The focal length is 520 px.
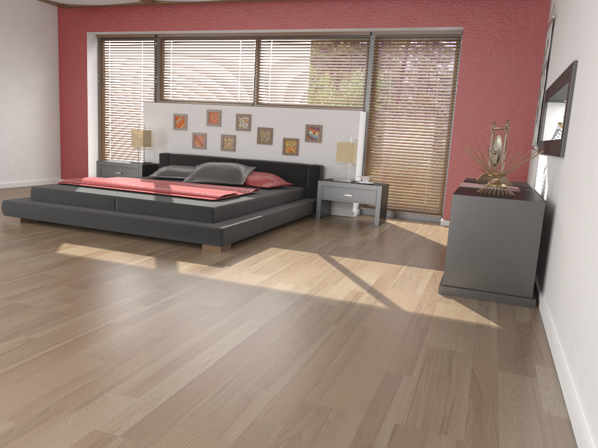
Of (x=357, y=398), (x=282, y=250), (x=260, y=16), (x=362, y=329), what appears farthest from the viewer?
(x=260, y=16)

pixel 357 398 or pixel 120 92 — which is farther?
pixel 120 92

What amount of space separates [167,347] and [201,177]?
3665 mm

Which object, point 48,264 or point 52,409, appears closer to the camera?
point 52,409

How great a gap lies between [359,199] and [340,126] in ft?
3.13

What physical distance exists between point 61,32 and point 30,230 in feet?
13.5

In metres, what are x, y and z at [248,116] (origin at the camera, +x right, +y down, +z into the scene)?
(-0.61, -1.29, 6.25)

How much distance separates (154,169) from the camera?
6600 mm

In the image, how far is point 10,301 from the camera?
2566 millimetres

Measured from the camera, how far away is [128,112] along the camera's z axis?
7.25 meters

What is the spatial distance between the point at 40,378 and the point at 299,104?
499 centimetres

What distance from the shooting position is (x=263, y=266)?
3.52m

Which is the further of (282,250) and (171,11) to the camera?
(171,11)

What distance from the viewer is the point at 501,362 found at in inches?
86.1

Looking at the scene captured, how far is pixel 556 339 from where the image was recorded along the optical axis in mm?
2316

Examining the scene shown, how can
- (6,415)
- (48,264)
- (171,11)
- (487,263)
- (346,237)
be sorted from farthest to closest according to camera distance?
(171,11)
(346,237)
(48,264)
(487,263)
(6,415)

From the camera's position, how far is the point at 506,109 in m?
5.34

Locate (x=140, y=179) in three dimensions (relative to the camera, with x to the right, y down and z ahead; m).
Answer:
(-1.64, -0.46, 5.37)

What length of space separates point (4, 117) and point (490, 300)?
20.5ft

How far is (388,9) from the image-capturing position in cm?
561

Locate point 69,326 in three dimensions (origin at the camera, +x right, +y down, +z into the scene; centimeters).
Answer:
(-102, 46, 230)

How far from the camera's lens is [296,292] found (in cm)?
299

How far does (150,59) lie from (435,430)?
6476mm
